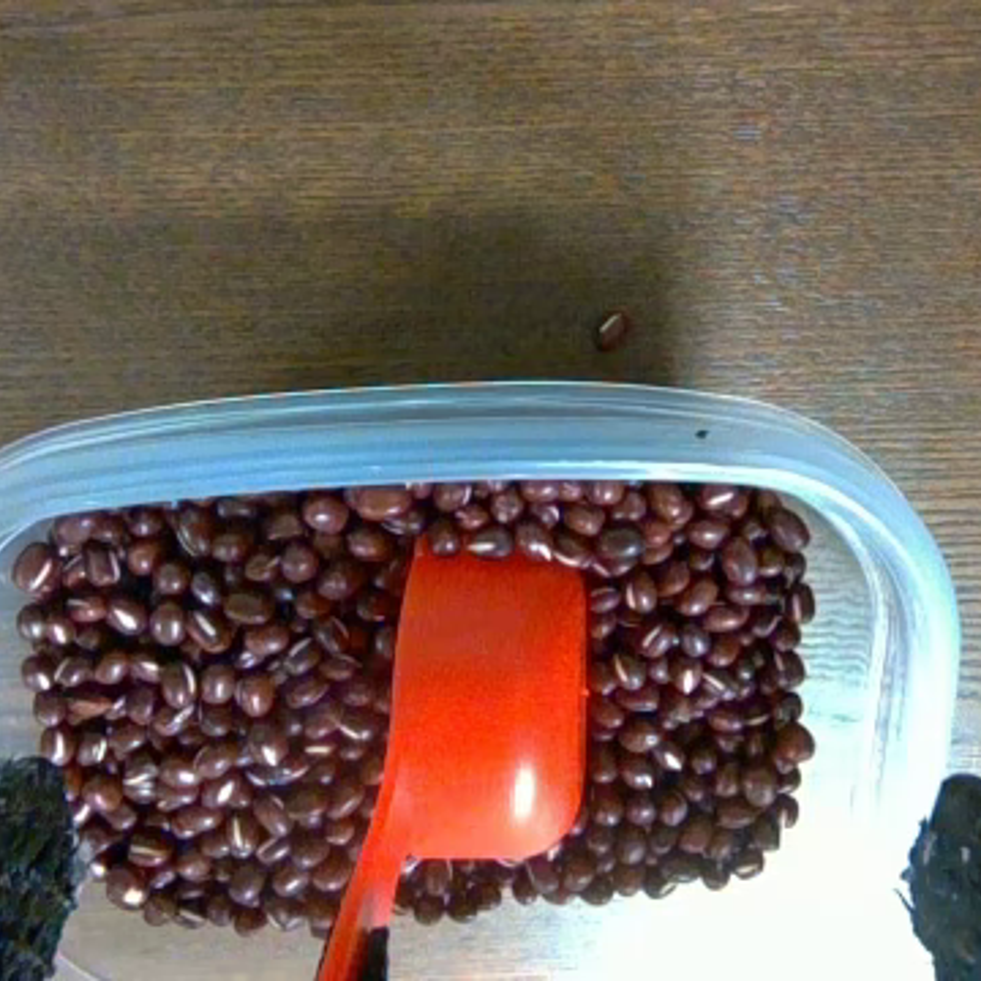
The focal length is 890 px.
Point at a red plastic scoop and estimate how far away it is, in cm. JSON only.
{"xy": [489, 718], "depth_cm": 13.7}
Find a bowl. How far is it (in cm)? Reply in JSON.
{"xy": [797, 922], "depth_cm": 24.4}
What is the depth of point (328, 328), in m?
0.184
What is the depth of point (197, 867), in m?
0.160
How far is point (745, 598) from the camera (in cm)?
15.3
